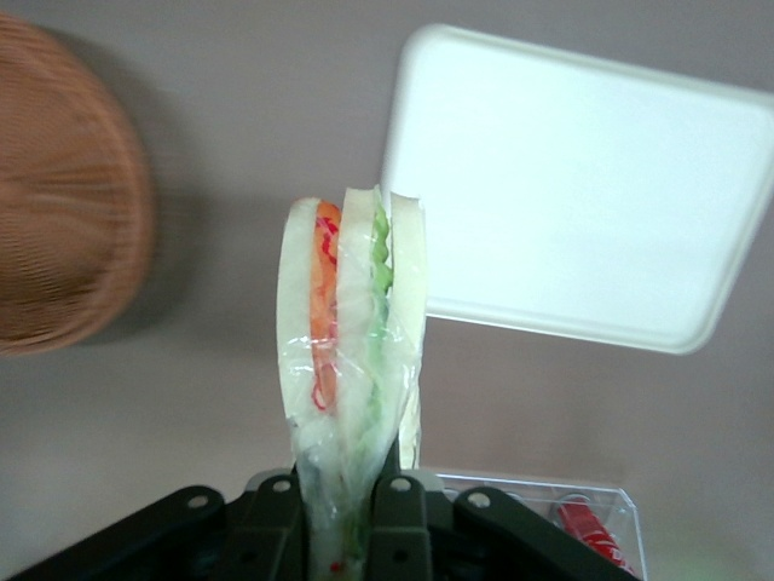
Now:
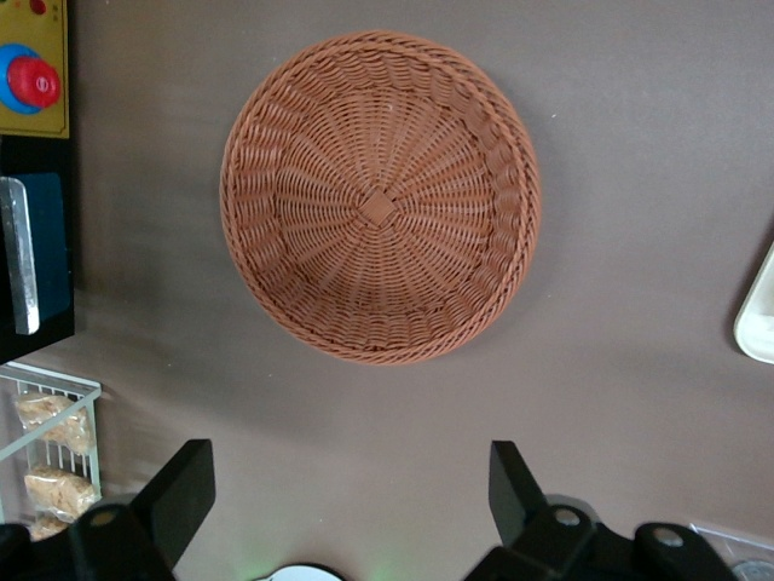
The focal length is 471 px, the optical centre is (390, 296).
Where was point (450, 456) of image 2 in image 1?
[151, 442]
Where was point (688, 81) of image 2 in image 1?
[277, 55]
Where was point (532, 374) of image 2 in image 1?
[208, 348]
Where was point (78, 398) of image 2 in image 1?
out of view
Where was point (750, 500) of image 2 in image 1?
[423, 437]
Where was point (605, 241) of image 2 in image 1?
[241, 211]
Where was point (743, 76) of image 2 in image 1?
[321, 52]
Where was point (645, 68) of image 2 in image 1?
[235, 42]
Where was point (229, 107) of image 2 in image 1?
out of view
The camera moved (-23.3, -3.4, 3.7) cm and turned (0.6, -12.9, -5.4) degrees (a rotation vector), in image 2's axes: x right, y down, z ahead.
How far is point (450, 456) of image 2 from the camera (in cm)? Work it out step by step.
Same point in image 1: (151, 442)
Lens distortion: small
With the camera's turn undone = (151, 442) rotated by (-0.6, 12.9, 5.4) degrees = (260, 418)
Parallax in x = 260 - 450 = -190 px
Pixels from centre = 260 - 390 = -130 px
Depth = (focal length × move right - pixels from centre × move ahead) / parallax = (471 × (-23.3) - (-130) × 3.7) / (-190) = (-10974.3 - (-481)) / (-190) = -10493.3 / (-190) = 55.2 cm
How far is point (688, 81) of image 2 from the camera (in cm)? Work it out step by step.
Same point in image 1: (277, 55)
Lens distortion: small
With the camera's turn undone = (277, 55) rotated by (-0.6, 12.9, 5.4) degrees = (407, 62)
Parallax in x = 407 - 688 = -281 px
Pixels from centre = 407 - 390 = 17 px
Depth = (focal length × move right - pixels from centre × move ahead) / parallax = (471 × (-23.3) - 17 × 3.7) / (-281) = (-10974.3 - 62.9) / (-281) = -11037.2 / (-281) = 39.3 cm
